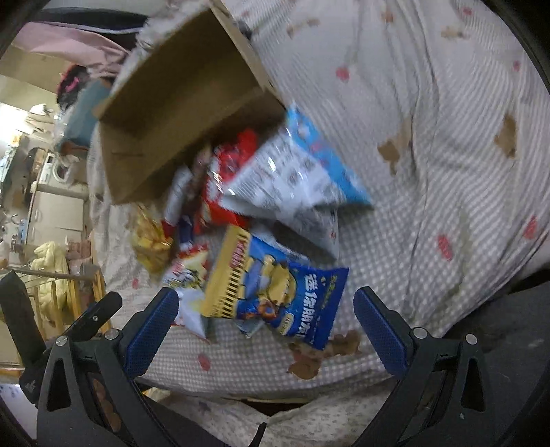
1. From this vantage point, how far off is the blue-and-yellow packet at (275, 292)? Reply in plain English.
About 162 millimeters.
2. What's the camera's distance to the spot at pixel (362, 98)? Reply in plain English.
Looks like 190 millimeters.
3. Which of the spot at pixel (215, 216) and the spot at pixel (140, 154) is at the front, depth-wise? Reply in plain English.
The spot at pixel (215, 216) is nearer the lens.
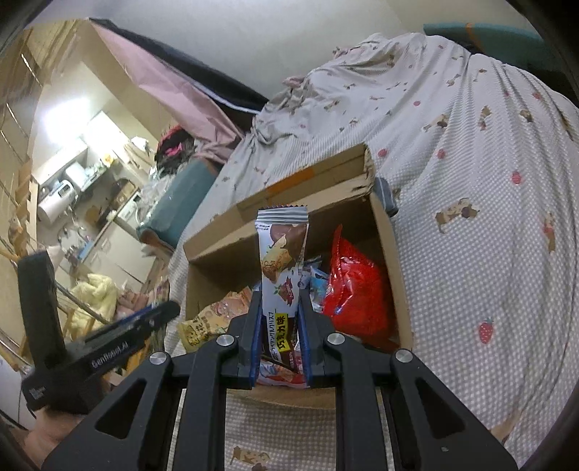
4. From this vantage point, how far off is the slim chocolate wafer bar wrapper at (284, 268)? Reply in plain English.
About 100 millimeters.
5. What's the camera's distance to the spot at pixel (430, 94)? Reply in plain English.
Looks like 404 millimeters.
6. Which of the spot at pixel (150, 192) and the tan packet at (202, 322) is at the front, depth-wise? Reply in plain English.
The tan packet at (202, 322) is nearer the lens.
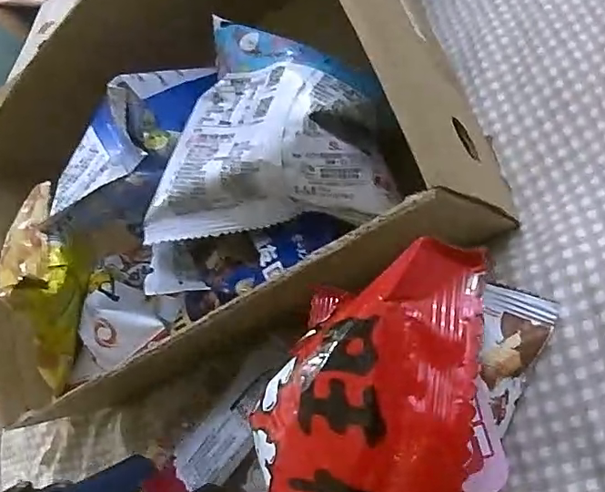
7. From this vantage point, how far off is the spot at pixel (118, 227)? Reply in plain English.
About 306 millimeters.
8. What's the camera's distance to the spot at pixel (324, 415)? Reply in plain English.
Looks like 86 millimeters.
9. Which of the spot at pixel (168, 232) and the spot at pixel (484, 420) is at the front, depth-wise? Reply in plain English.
The spot at pixel (484, 420) is nearer the lens.
